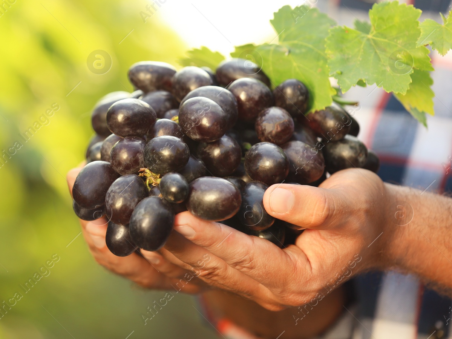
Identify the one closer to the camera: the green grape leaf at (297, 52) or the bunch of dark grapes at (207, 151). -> I'd say the bunch of dark grapes.
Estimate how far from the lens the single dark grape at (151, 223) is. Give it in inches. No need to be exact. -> About 10 in from the camera.
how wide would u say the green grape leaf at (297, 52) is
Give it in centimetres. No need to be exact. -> It measures about 8 cm.
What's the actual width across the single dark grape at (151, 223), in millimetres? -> About 23 mm across.
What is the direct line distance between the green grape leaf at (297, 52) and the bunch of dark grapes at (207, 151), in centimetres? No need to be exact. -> ~11 cm
